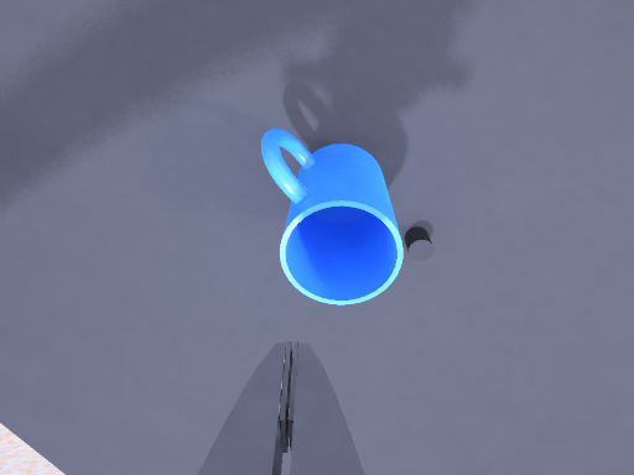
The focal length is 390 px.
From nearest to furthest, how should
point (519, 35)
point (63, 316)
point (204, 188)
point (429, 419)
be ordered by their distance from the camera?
point (519, 35), point (204, 188), point (63, 316), point (429, 419)

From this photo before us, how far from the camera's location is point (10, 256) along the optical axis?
13.35 inches

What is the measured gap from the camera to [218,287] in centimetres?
34.5

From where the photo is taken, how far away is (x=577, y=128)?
0.262 metres

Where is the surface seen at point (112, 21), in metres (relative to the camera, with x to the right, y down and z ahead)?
(-0.129, -0.136, 0.244)

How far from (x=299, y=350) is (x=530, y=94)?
230 millimetres

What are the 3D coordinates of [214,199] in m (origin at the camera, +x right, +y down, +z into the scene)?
(-0.080, -0.030, 0.302)

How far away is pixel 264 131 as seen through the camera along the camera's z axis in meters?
0.274

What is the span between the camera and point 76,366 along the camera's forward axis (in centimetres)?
40.6

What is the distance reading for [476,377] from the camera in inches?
15.19

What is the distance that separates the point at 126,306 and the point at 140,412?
0.517 feet

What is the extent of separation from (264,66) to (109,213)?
0.173 meters

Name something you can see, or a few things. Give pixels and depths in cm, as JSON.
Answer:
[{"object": "mug", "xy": [334, 236], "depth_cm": 28.5}, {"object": "cap", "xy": [419, 244], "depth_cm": 28.9}]

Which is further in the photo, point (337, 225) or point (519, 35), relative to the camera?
point (337, 225)

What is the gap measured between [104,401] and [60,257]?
19.2cm

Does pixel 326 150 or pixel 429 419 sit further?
pixel 429 419

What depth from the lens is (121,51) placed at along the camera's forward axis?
0.252 meters

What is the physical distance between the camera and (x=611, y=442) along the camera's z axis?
425 millimetres
